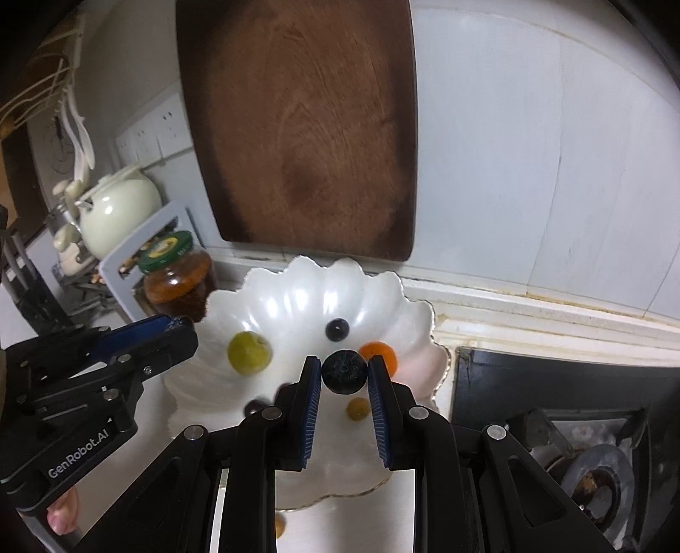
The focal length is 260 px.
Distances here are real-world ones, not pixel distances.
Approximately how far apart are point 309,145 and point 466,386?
0.965 ft

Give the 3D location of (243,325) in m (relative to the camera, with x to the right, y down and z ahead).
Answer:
(-0.128, 0.042, 0.316)

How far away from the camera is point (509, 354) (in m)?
0.266

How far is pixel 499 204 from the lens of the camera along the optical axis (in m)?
0.223

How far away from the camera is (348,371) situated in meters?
0.119

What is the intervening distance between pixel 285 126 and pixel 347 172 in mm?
79

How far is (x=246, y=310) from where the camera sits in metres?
0.320

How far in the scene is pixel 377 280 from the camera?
30.9cm

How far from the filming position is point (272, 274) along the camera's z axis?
33.3 cm

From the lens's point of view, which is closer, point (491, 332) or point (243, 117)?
point (243, 117)

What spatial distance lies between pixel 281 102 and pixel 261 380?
0.296 m

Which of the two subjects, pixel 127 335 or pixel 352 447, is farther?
pixel 352 447

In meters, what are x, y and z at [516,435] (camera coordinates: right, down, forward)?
(0.150, 0.125, 0.167)

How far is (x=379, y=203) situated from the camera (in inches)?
9.36

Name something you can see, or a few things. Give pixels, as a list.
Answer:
- black stove (595, 468)

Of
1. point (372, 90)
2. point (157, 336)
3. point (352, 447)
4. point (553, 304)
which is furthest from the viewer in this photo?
point (553, 304)

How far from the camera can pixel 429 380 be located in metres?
0.215

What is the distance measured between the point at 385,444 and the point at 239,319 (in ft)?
0.930
